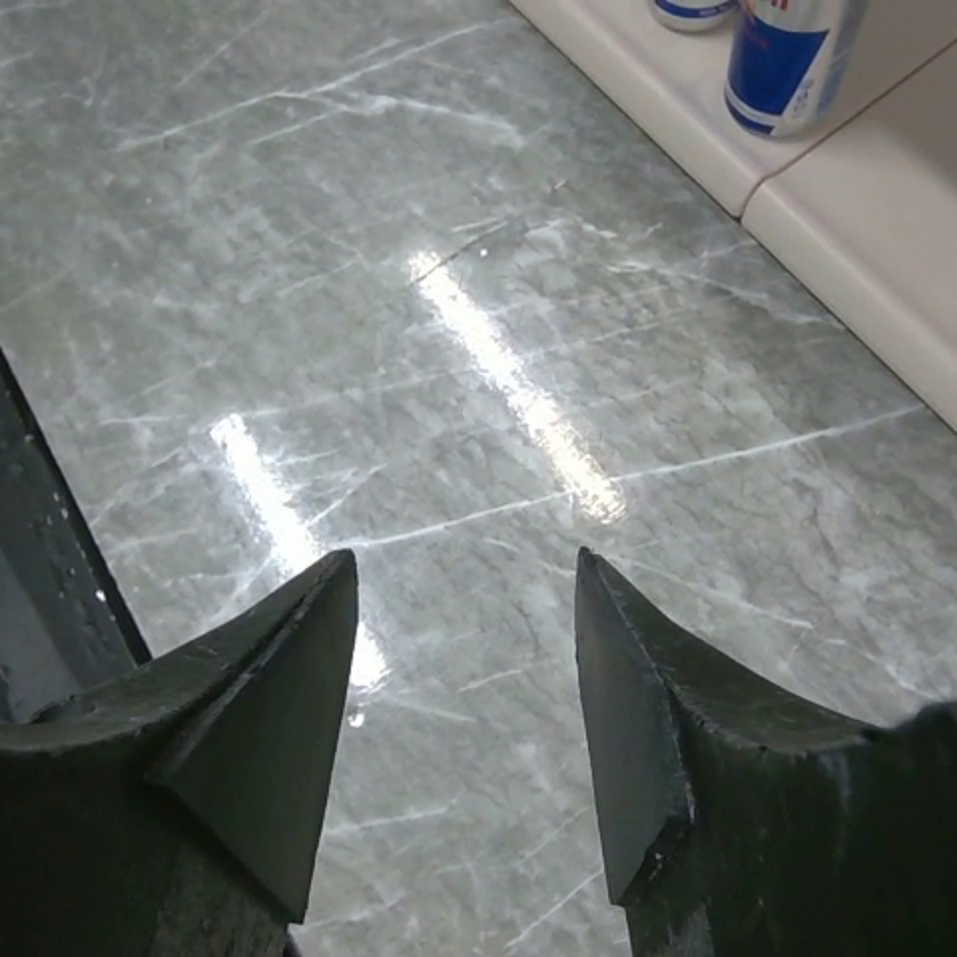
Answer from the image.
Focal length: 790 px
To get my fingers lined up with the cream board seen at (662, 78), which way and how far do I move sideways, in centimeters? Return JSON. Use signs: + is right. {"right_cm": 9.2}
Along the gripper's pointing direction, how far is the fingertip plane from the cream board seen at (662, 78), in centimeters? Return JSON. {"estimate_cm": 33.3}
